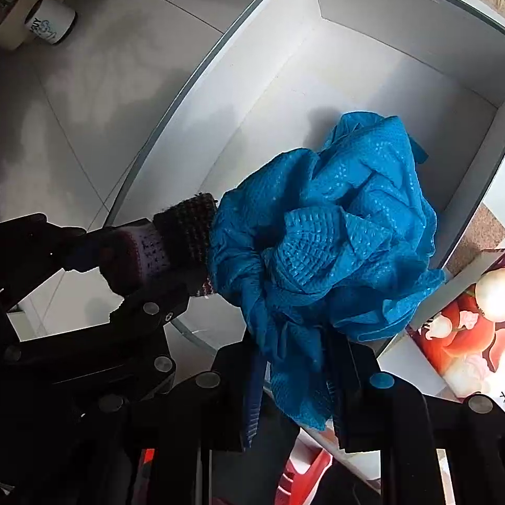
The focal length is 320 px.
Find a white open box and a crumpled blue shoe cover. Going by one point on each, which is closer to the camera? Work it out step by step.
White open box: at (418, 15), depth ≈ 19.9 cm
Crumpled blue shoe cover: at (335, 245), depth ≈ 8.7 cm
Compare the depths: 8.7 < 19.9
Closer: crumpled blue shoe cover
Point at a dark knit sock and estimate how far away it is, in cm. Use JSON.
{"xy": [183, 235], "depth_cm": 15.7}
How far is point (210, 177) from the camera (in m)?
0.29
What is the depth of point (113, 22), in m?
1.10
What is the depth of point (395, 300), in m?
0.10
